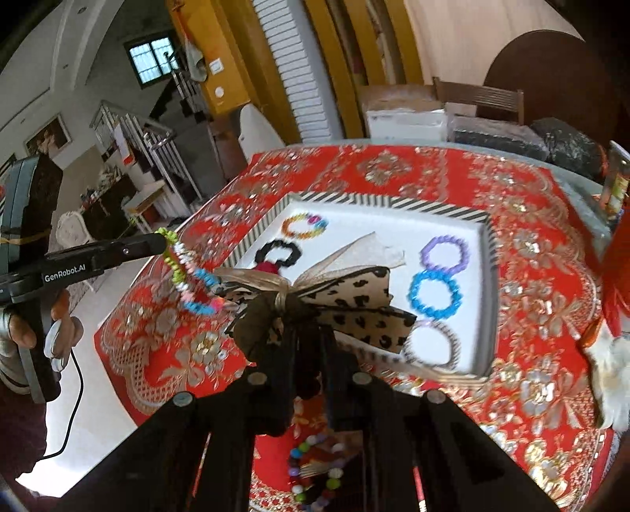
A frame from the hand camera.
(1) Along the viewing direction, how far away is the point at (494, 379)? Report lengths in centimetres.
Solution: 15.5
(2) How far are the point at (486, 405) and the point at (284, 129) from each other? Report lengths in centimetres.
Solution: 140.2
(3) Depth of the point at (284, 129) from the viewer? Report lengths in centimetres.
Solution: 118.2
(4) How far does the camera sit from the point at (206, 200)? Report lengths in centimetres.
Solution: 230.6
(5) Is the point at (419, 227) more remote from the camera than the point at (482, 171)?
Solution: No
